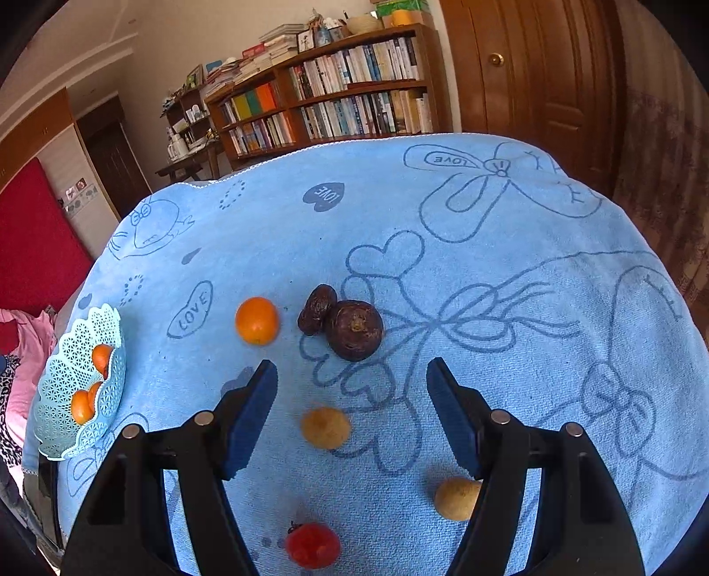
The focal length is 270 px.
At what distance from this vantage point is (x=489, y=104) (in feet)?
3.020

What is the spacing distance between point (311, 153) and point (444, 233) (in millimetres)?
321

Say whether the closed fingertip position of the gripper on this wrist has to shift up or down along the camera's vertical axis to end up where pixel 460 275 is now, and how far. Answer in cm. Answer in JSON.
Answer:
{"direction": "up", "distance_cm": 5.0}

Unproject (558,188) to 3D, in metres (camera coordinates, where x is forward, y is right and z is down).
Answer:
(0.255, 0.262, -0.131)

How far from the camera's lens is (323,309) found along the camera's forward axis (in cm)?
19.4

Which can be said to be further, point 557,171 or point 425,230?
point 557,171

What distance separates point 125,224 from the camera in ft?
1.209

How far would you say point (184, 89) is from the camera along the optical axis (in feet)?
5.338

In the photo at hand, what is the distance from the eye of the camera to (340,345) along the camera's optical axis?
0.179 metres

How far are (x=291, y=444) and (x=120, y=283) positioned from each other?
0.408m

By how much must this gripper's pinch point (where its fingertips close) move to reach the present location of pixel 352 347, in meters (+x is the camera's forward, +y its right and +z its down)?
(0.048, -0.001, 0.000)

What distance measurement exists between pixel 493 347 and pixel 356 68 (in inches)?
52.94

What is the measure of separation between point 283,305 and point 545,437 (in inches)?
8.78

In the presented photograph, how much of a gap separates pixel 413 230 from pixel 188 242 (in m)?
0.354

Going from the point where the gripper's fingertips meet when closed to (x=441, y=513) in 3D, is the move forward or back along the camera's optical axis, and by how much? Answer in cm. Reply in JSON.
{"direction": "back", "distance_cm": 3.1}

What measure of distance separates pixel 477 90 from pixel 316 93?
0.818m

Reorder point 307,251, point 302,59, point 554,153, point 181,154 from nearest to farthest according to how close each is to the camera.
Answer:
point 307,251 < point 554,153 < point 302,59 < point 181,154

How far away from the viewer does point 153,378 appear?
0.697ft

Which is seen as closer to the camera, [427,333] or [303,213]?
[427,333]

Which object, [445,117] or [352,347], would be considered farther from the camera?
[445,117]

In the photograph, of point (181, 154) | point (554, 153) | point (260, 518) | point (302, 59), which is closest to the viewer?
point (260, 518)

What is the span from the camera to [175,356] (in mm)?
228

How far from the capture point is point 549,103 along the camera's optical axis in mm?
730

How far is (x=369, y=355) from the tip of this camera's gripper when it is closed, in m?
0.055

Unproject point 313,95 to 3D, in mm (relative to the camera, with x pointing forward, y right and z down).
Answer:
(1178, -210, -1058)

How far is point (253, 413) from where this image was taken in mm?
86

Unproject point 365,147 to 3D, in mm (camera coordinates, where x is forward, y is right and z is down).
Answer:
(425, 24, -249)
